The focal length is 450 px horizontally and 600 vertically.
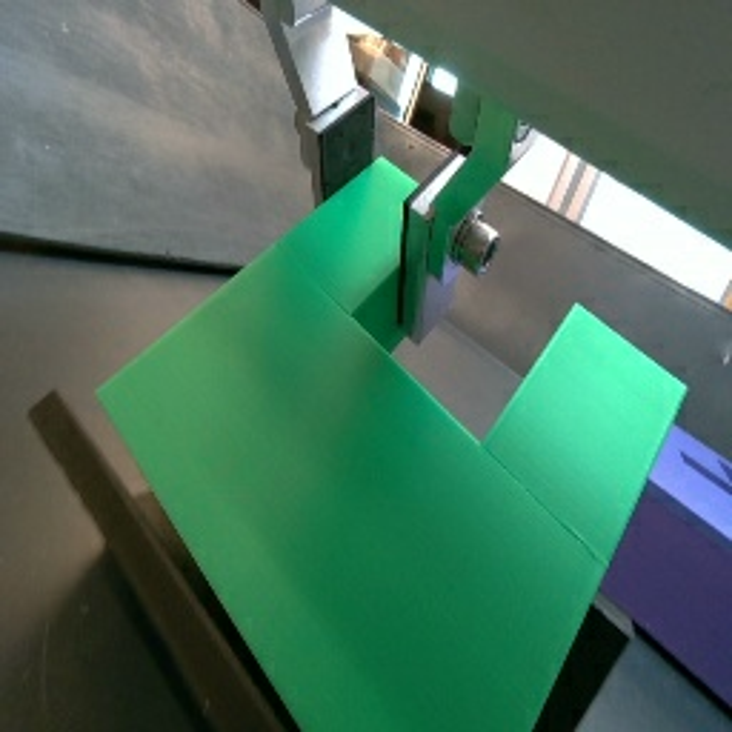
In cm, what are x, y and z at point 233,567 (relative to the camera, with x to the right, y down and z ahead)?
(-2.5, 3.1, 8.9)

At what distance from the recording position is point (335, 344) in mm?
112

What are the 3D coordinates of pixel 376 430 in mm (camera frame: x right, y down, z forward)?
(4, 11, 102)

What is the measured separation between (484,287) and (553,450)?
478mm

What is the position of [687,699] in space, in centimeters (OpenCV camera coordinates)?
(14.5, 11.0, 19.5)

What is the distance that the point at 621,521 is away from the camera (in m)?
0.093

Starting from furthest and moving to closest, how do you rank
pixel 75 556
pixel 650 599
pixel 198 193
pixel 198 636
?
pixel 198 193
pixel 650 599
pixel 75 556
pixel 198 636

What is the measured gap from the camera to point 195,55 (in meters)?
0.342

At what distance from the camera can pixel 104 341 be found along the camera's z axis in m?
0.196

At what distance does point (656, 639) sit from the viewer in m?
0.210

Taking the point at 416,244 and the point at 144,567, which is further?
the point at 416,244

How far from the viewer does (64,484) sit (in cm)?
13.1

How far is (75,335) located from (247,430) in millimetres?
131

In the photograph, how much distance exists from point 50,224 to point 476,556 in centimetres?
24.0

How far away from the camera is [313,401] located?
105 millimetres

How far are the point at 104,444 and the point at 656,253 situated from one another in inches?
24.83

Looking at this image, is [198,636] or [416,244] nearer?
[198,636]

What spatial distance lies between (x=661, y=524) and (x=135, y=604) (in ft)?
0.720

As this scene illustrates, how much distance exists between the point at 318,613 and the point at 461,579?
2.9cm

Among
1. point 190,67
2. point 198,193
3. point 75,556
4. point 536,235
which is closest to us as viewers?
point 75,556

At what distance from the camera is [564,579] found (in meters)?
0.088

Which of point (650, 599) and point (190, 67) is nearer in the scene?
point (650, 599)

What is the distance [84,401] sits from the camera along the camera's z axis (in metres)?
0.161
